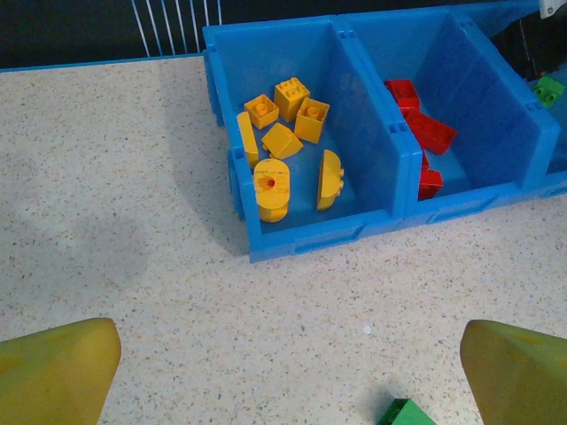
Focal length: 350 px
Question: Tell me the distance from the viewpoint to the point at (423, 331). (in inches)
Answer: Maybe 13.4in.

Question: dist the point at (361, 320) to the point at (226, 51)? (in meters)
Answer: It's about 0.320m.

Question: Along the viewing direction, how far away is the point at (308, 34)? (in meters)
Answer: I'd estimate 0.388m.

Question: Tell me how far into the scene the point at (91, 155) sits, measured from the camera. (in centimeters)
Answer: 40.7cm, roughly.

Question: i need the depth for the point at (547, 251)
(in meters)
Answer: Somewhere near 0.395m.

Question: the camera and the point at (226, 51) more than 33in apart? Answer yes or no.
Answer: no

